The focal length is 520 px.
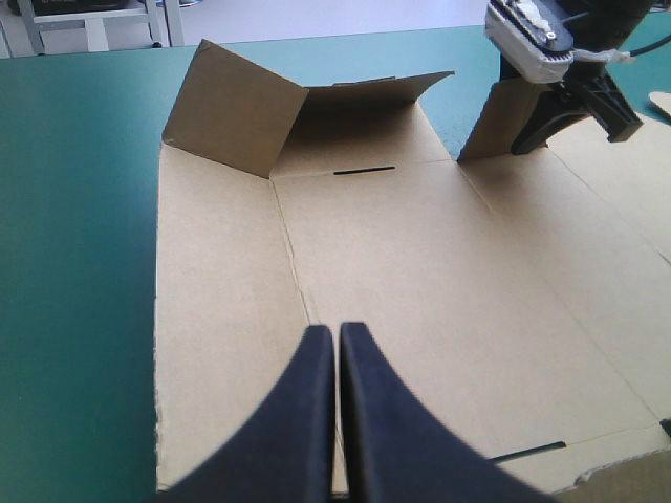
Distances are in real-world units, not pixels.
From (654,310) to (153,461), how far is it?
0.333 metres

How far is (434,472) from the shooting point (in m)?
0.063

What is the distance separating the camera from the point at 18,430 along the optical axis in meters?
0.280

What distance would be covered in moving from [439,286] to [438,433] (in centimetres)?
30.7

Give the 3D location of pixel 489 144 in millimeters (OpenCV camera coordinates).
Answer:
(151, -79, 500)

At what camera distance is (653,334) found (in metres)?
0.344

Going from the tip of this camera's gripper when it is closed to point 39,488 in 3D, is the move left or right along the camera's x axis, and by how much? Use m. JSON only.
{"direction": "left", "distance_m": 0.145}

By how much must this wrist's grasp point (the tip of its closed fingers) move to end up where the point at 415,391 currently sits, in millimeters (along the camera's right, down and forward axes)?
(48, 66, 184)

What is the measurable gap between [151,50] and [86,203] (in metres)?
0.349

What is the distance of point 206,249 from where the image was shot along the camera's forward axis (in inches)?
13.35

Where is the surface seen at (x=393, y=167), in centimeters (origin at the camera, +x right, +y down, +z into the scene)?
(5.9, -5.6, 49.4)

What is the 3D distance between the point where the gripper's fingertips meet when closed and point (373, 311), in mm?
233

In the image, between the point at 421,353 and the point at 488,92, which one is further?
the point at 488,92

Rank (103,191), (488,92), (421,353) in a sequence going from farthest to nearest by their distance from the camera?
(488,92) > (103,191) > (421,353)

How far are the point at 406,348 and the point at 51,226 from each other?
0.955 feet

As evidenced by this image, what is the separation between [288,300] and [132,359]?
0.102 metres

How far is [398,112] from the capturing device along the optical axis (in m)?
0.579

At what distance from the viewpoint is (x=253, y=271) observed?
1.151 ft

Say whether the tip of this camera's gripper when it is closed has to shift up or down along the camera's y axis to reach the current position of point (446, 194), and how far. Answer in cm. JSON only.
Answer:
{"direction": "up", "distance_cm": 6.0}

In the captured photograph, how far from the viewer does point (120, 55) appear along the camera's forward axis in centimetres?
69.0

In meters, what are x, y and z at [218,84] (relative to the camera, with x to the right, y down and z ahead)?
(-0.088, -0.110, 0.404)

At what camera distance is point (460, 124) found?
570 mm

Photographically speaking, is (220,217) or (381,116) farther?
(381,116)

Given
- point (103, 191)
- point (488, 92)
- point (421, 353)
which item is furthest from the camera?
point (488, 92)

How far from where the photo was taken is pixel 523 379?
0.314 metres

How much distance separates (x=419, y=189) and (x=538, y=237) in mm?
108
